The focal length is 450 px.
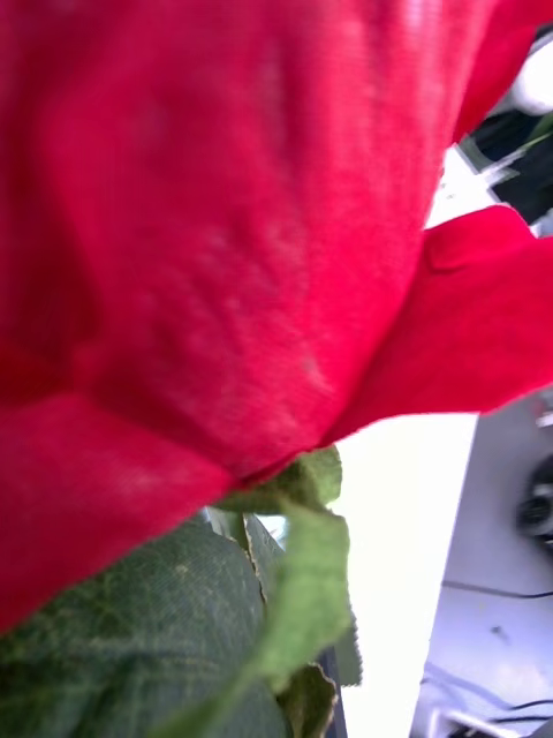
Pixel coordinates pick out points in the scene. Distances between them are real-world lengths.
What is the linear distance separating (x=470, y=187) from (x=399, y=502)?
0.648 metres

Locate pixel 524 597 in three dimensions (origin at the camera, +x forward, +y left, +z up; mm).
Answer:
(1883, -1056, -965)

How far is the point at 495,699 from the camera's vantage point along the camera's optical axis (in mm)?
1556

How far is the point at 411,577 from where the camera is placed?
48.0cm

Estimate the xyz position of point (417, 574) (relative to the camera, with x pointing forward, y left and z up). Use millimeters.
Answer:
(488, -156, -224)

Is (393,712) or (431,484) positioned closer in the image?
(393,712)

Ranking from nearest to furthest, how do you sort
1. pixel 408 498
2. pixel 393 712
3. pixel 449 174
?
pixel 393 712
pixel 408 498
pixel 449 174

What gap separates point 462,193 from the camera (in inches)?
34.00

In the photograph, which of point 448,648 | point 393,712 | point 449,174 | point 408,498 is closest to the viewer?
point 393,712

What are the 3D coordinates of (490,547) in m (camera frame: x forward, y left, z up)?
(1.880, -0.906, -0.748)

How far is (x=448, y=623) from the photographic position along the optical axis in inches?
61.99

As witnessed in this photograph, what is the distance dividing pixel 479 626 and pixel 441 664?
26.8 centimetres

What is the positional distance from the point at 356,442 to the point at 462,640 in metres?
1.489

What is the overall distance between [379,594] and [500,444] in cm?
211.2

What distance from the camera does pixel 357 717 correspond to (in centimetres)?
37.8

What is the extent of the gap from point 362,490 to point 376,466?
4.1cm

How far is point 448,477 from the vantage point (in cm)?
59.3

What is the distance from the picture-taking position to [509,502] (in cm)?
210.8

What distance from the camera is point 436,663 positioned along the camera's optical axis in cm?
146.8

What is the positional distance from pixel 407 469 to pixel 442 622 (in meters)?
1.333

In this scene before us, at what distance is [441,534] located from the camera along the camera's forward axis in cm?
53.9

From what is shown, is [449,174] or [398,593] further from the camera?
[449,174]

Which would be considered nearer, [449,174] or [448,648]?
[449,174]
